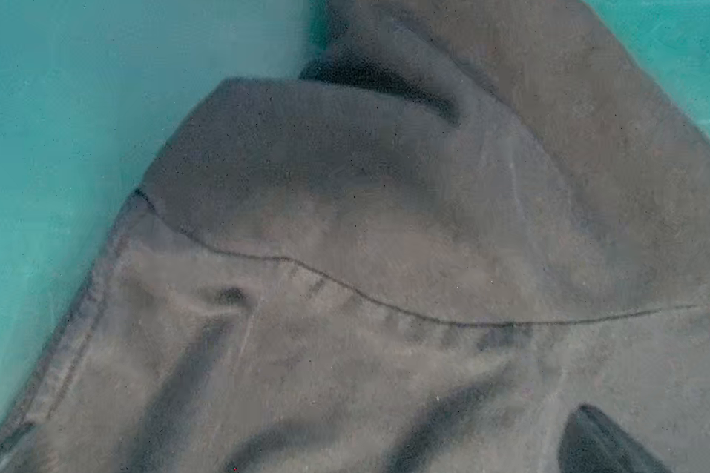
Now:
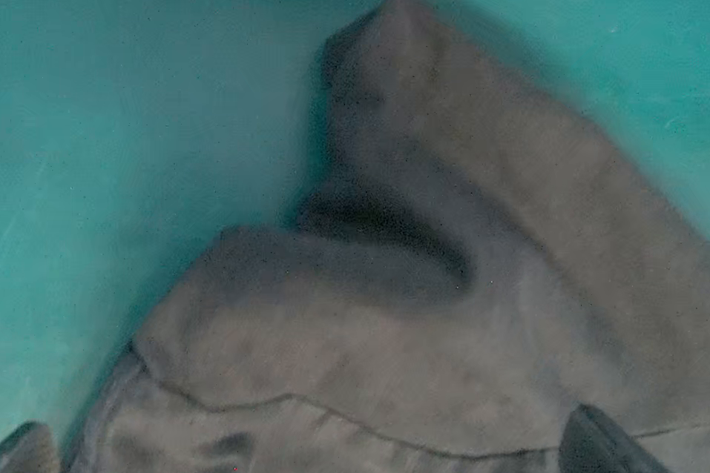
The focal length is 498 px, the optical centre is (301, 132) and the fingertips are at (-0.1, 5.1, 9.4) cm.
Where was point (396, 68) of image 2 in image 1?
out of view
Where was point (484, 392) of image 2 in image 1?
[473, 257]
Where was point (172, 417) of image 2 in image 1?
[176, 252]
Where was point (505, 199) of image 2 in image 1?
[494, 76]
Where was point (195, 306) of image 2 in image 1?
[198, 151]
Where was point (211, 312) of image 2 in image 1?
[213, 158]
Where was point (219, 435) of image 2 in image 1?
[220, 283]
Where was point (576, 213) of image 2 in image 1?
[563, 92]
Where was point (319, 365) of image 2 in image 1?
[315, 223]
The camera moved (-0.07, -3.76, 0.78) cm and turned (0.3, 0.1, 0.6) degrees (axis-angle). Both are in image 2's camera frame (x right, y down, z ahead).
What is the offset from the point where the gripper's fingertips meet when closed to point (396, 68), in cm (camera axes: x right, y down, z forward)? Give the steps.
Same point in image 1: out of view, so can't triangulate
Estimated depth: about 15.1 cm
Right of the camera = (x - centre x) * depth / focal length = (396 - 301) * 15.1 / 498 = 2.9 cm
Down from the camera = (y - centre y) * depth / focal length = (68 - 132) * 15.1 / 498 = -1.9 cm
Offset = (right, down, depth) - fingertips = (2.9, -1.9, 15.1) - (-0.1, 5.1, 9.4) = (3.0, -7.0, 5.7) cm
If I closed now, would that point be between the fingertips? no
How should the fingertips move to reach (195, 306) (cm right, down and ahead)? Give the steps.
Same point in image 1: (198, 151)
Lens distortion: small
Corrected for the turn = (198, 151) rotated by (-0.3, -0.1, -0.6) degrees = (197, 155)
Shift in y = 155 - 306 = -151 px
Pixels from centre = 155 - 132 = 23 px
Depth = (focal length * move down - pixels from centre * move ahead) / shift = (498 * (-3.76) - 23 * 0.78) / (-151) = (-1872.48 - 17.94) / (-151) = -1890.42 / (-151) = 12.5 cm
Right of the camera: about -2.7 cm
Down from the camera: about 4.1 cm
Offset = (right, down, depth) - fingertips = (-2.7, 4.1, 12.5) - (-0.1, 5.1, 9.4) = (-2.6, -1.0, 3.1) cm
If I closed now, would that point be between the fingertips? no
